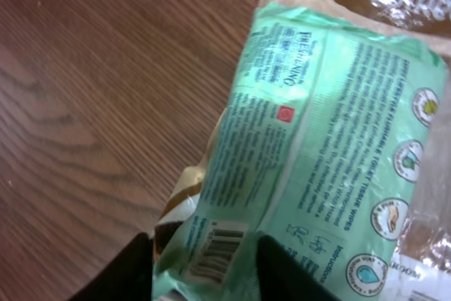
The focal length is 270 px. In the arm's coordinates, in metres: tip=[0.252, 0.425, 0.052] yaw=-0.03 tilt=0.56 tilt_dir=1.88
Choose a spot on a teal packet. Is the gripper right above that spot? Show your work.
Teal packet: pixel (299, 129)
Spot straight below the gripper: (233, 221)
Error right in the picture ≈ 0.031 m
Error up in the picture ≈ 0.042 m
Picture right, in the arm's axes = (cos(yaw), sin(yaw)) = (cos(-0.03), sin(-0.03)) = (1.000, -0.030)
Picture up, in the arm's axes = (-sin(yaw), cos(yaw)) = (0.030, 1.000)
Move = error right × picture right + error up × picture up = 0.031 × (1.000, -0.030) + 0.042 × (0.030, 1.000) = (0.032, 0.041) m
Goal = tip + move = (0.252, 0.425) + (0.032, 0.041) = (0.284, 0.466) m
Distance to move = √(0.032² + 0.041²) = 0.052 m
Lined up (within 0.02 m)? 0.052 ≥ 0.02, so no
